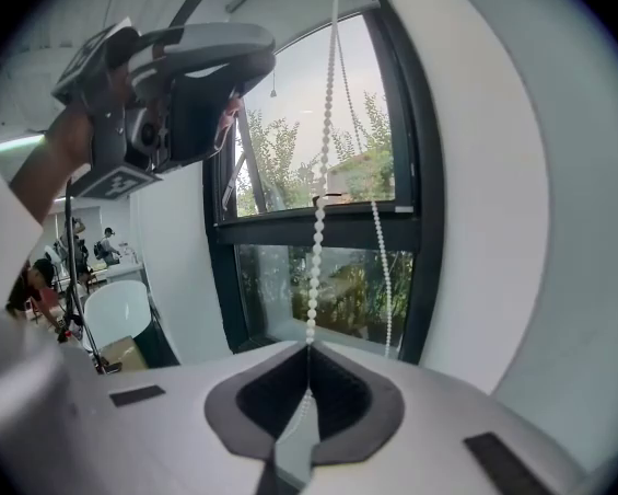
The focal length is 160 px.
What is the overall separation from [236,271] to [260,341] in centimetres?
40.7

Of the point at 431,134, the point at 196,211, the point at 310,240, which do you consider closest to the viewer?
the point at 431,134

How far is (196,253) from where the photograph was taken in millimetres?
614

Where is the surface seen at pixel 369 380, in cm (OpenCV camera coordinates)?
(2.6, 5.7, 5.6)

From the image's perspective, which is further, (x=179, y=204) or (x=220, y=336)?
(x=220, y=336)

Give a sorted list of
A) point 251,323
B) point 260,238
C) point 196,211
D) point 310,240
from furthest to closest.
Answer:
point 251,323, point 196,211, point 260,238, point 310,240

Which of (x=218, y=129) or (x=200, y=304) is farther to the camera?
(x=200, y=304)

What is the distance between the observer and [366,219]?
32.3 cm

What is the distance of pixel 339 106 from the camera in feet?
1.54

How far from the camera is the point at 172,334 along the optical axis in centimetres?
51.2

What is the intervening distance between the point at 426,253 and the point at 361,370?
0.23 meters

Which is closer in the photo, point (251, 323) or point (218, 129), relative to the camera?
point (218, 129)

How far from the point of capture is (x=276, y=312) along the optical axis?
0.84 meters

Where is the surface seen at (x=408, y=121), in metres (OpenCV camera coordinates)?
(0.179, -0.236, 0.236)

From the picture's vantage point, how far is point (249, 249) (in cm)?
78.8

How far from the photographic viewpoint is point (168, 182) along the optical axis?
0.50 metres

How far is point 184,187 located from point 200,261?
0.31 m

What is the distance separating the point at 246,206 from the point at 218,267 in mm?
329

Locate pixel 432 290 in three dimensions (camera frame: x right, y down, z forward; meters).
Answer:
(0.202, 0.068, 0.225)

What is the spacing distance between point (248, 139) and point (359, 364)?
92.9 centimetres

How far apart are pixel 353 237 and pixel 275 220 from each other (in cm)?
22.7

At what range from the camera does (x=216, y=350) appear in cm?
66.5

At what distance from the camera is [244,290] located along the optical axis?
794 mm
